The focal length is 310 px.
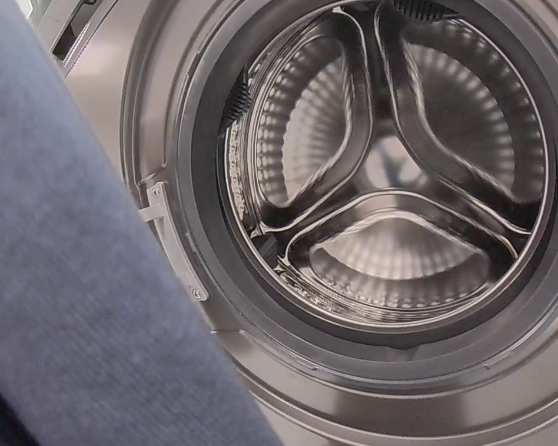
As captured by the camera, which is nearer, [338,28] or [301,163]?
[338,28]

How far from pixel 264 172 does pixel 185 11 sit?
0.35 meters

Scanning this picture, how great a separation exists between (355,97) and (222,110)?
255 mm

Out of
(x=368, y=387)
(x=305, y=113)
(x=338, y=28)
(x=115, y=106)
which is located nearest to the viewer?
(x=368, y=387)

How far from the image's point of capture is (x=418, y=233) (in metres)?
0.48

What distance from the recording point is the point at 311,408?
0.27 metres

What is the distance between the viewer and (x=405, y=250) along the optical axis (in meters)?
0.49

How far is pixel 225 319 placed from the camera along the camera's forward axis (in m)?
0.29

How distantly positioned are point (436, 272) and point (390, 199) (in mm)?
131

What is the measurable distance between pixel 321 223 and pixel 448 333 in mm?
321

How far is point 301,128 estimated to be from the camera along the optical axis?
1.729 feet

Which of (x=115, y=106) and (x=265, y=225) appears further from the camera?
(x=265, y=225)

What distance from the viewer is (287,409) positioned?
275 mm

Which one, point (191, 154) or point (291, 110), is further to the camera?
point (291, 110)

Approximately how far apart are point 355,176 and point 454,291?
0.750 feet

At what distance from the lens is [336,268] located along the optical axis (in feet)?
1.79

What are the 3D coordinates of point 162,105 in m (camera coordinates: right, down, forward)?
(-0.102, -0.115, 0.273)

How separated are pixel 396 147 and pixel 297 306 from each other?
0.28m

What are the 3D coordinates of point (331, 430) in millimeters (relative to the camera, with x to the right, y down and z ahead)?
(62, 191, 255)

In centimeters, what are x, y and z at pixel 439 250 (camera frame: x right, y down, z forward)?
(24.8, 3.3, 46.9)

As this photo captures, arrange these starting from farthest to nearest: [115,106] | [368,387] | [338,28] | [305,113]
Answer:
[305,113] → [338,28] → [115,106] → [368,387]

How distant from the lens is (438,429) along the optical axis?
0.704 feet

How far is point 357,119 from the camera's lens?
1.548 ft
